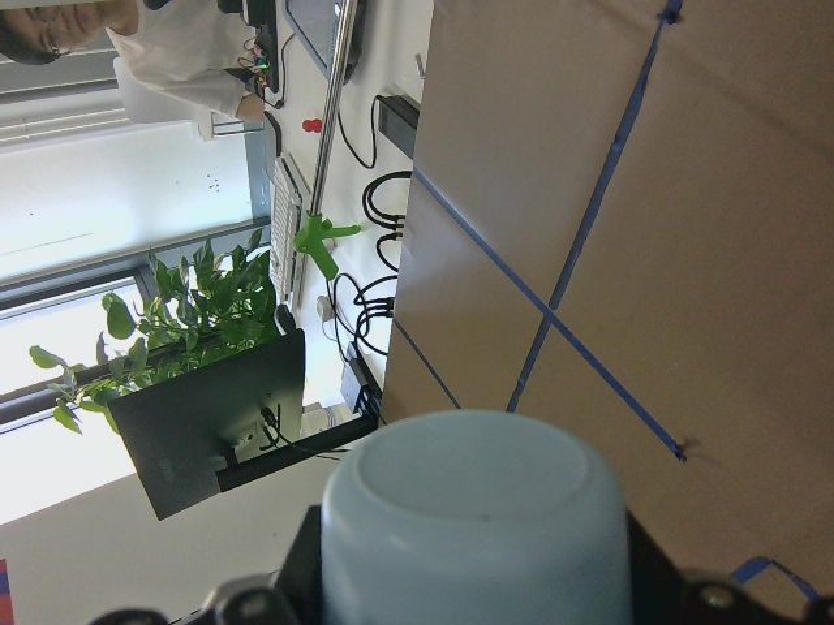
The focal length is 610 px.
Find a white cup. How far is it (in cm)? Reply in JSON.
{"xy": [467, 517], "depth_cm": 9.9}
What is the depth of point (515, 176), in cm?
52.0
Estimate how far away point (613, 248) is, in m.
0.448
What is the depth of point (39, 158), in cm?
319.2
